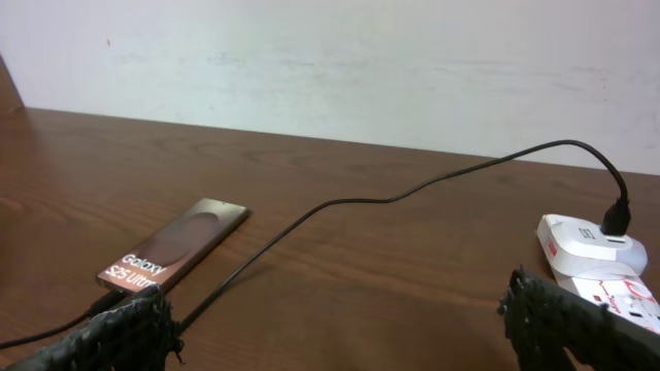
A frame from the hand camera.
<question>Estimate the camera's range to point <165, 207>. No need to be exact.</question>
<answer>About 0.45 meters.</answer>
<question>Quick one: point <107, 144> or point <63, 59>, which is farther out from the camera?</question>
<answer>Point <63, 59>.</answer>
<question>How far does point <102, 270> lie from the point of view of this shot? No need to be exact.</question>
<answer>About 0.35 meters.</answer>
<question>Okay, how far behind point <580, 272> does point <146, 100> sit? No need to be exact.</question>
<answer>About 0.42 meters.</answer>
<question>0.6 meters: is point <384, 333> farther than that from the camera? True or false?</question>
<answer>False.</answer>
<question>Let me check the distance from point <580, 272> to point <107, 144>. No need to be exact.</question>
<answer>About 0.75 meters.</answer>
